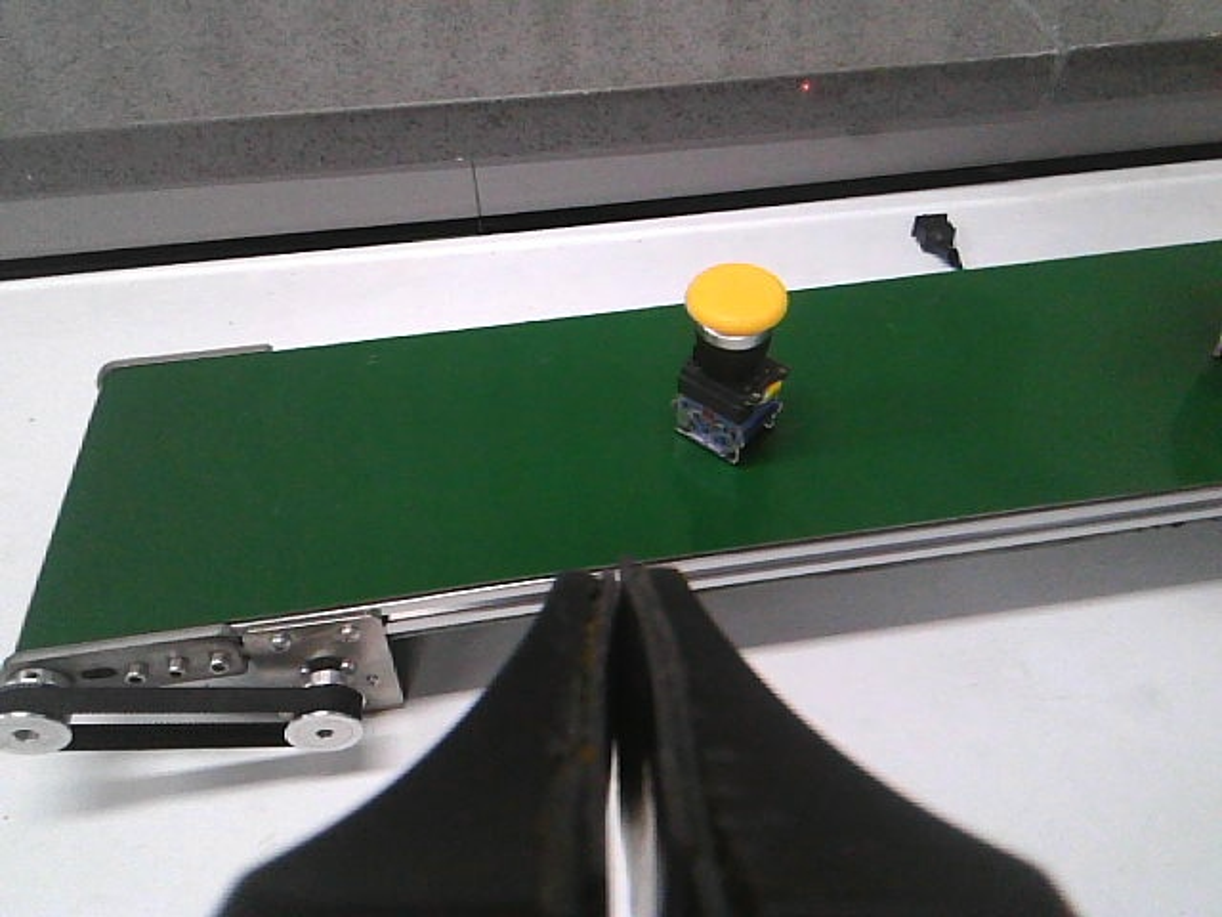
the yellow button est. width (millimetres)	35
